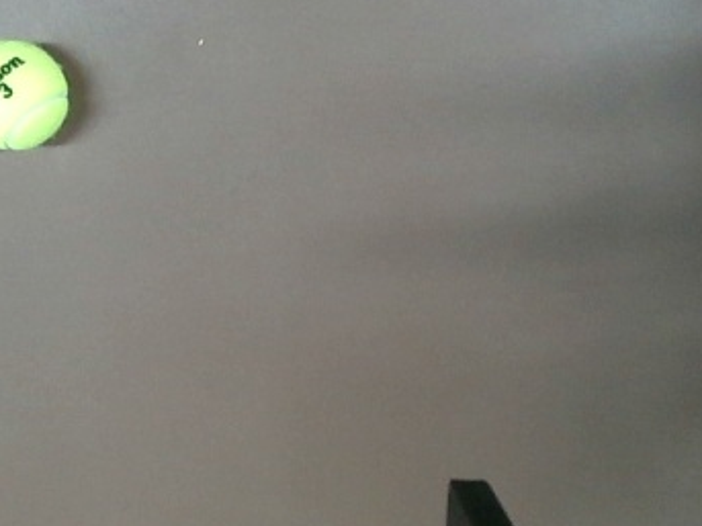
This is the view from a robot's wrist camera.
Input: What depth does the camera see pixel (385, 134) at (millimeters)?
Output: 542 mm
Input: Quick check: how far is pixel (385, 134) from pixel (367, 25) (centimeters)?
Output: 7.3 cm
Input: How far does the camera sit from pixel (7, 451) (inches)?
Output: 22.5 in
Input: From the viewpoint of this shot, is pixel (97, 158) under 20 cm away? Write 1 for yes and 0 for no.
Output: 0
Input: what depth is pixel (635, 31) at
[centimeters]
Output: 54.2 cm
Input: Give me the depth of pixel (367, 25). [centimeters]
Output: 52.1 cm
